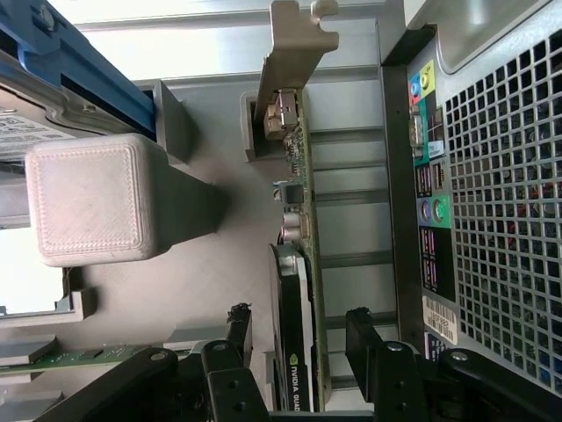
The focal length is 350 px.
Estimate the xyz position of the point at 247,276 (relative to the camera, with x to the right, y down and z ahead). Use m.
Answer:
(-0.021, 0.038, 0.216)

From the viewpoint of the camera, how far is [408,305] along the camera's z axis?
8.08 inches

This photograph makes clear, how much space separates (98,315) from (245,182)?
123 millimetres

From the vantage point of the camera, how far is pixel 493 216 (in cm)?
13.5

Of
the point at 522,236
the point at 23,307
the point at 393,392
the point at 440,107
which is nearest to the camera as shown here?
the point at 393,392

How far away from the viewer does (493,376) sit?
3.41 inches

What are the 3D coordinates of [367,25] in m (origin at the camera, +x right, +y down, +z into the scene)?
(0.056, -0.120, 0.218)

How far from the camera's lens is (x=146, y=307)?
0.214 metres

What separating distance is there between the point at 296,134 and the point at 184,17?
5.35 inches

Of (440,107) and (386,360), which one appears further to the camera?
(440,107)

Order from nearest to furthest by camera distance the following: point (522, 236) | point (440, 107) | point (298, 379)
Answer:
point (522, 236), point (298, 379), point (440, 107)

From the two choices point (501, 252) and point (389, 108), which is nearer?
point (501, 252)

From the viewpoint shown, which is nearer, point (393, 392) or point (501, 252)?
point (393, 392)

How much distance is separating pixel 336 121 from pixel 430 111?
60 millimetres

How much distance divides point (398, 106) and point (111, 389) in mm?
193

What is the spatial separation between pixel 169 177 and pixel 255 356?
0.524 ft

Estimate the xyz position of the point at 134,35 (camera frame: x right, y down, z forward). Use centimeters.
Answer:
(-9.2, -11.4, 21.8)

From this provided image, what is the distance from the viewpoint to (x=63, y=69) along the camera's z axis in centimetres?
9.9

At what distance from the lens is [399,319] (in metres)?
0.208

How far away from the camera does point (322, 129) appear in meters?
0.220

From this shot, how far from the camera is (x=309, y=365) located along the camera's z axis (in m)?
0.141

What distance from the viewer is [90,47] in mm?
112

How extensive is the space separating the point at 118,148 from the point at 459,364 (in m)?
0.102
